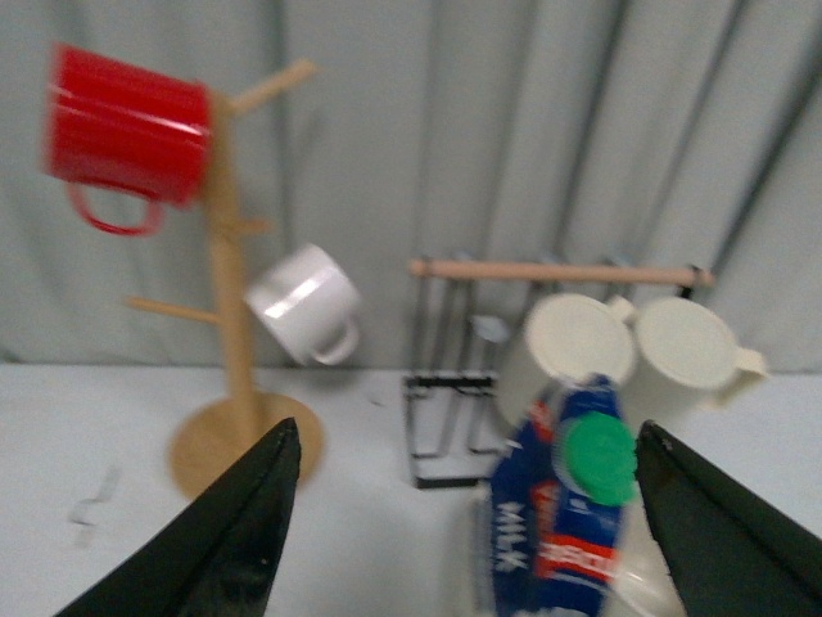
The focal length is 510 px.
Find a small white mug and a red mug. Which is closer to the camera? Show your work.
Small white mug: pixel (306, 301), depth ~ 36.4 cm
Red mug: pixel (127, 122), depth ~ 24.7 cm
Depths: 24.7 < 36.4
Answer: red mug
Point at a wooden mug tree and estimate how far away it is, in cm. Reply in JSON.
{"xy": [230, 296], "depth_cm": 34.3}
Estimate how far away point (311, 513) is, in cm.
39.7
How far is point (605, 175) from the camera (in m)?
0.418
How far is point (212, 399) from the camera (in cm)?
49.2
